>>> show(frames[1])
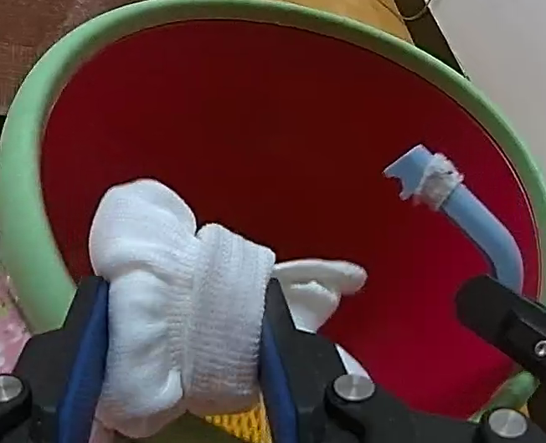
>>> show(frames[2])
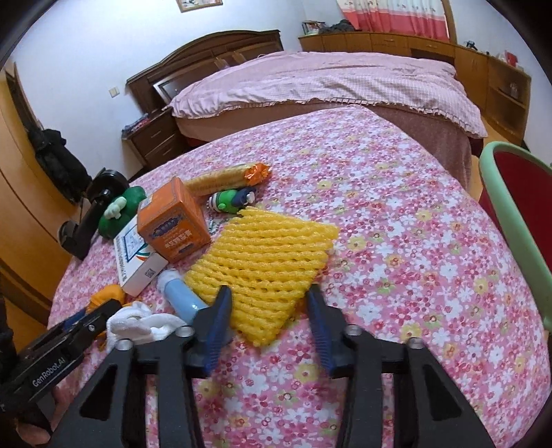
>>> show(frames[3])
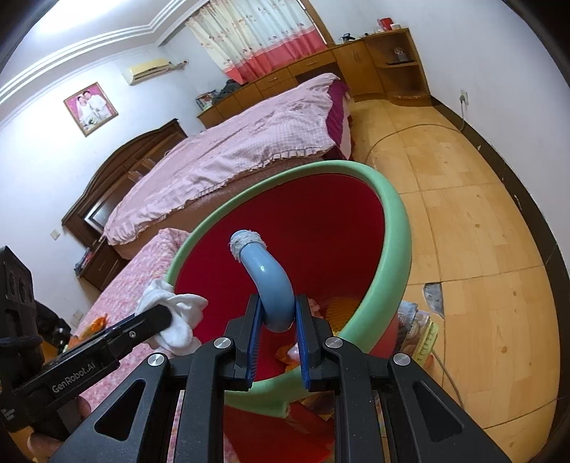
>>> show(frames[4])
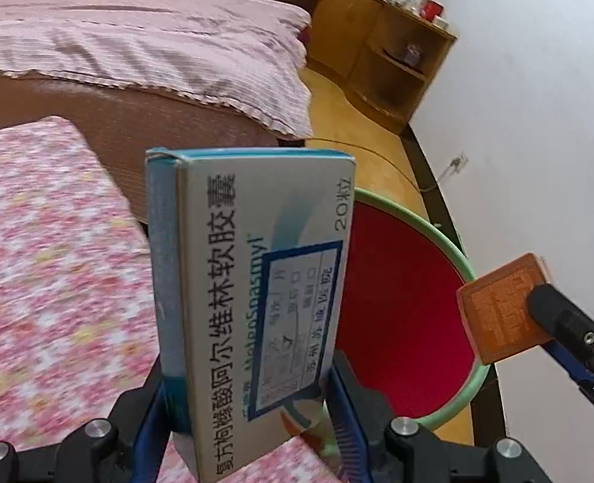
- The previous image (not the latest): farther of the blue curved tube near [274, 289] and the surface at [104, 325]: the surface at [104, 325]
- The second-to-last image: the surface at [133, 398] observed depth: 47 millimetres
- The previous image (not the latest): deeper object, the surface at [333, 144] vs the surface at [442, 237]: the surface at [442, 237]
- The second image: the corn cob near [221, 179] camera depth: 187 millimetres
